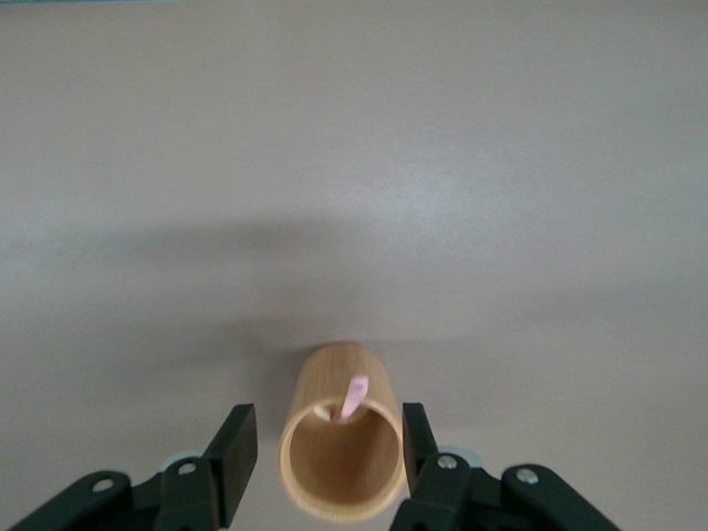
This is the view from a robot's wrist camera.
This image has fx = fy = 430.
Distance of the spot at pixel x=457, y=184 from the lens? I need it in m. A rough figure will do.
That's 0.37 meters.
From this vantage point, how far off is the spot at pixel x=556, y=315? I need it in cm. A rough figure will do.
Somewhere near 39 centimeters.
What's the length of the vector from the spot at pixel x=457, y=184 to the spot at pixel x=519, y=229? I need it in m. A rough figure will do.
It's about 0.07 meters.
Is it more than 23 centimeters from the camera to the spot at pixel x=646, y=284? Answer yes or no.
Yes
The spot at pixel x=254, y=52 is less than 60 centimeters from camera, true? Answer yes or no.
Yes
